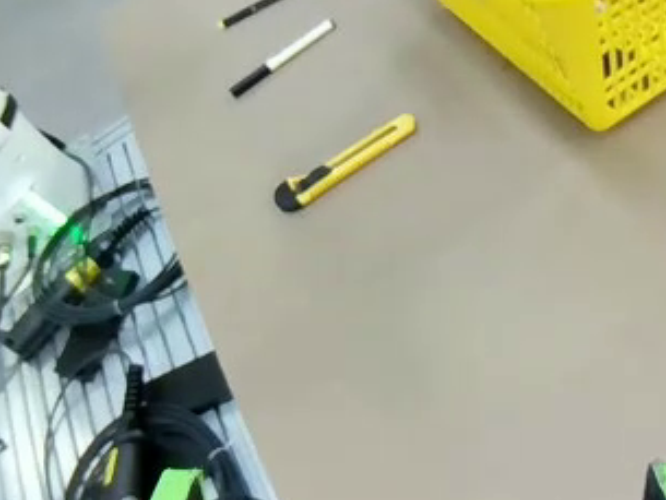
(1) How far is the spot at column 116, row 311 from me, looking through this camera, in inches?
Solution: Approx. 35.8 inches.
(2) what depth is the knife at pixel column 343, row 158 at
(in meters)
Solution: Approx. 0.708 meters.
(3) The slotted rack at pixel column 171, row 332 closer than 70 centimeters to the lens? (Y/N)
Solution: N.
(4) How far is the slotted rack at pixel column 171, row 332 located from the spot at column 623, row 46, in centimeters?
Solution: Approx. 58.8 centimeters.
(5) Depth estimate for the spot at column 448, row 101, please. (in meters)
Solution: Approx. 0.710 meters.
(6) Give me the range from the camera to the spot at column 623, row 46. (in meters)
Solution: Approx. 0.530 meters.
